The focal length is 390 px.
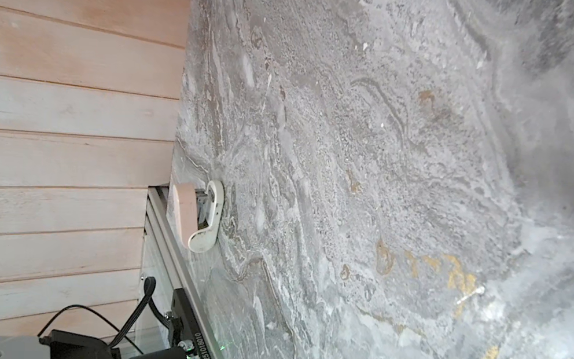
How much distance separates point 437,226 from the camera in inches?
6.24

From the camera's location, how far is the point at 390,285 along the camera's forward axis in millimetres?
183

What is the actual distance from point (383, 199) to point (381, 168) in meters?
0.015

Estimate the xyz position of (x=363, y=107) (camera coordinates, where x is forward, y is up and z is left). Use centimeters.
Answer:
(20.3, 3.5, -4.1)

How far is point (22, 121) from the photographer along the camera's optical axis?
55.4 centimetres

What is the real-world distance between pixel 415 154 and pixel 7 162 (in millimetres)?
570

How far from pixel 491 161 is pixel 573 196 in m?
0.032

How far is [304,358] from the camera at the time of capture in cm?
25.3

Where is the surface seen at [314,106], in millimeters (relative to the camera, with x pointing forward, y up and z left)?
(245, 42, -19)

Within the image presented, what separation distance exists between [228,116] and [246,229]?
100 millimetres

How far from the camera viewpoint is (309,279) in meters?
0.248

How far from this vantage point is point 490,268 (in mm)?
135

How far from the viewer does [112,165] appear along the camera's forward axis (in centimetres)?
62.1

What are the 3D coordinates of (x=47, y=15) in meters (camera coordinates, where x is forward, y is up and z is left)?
(0.519, 0.178, 0.273)

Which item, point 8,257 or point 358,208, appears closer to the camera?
point 358,208

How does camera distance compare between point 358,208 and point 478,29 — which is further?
point 358,208

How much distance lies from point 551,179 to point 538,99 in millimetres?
26

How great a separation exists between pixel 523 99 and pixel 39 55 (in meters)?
0.564

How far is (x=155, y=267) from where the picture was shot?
62.2 centimetres

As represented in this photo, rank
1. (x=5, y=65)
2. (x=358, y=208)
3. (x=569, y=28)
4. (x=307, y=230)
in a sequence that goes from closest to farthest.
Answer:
(x=569, y=28) < (x=358, y=208) < (x=307, y=230) < (x=5, y=65)

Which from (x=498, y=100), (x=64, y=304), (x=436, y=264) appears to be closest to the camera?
(x=498, y=100)

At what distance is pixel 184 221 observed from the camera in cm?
37.8

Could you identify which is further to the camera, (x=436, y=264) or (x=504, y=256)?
(x=436, y=264)
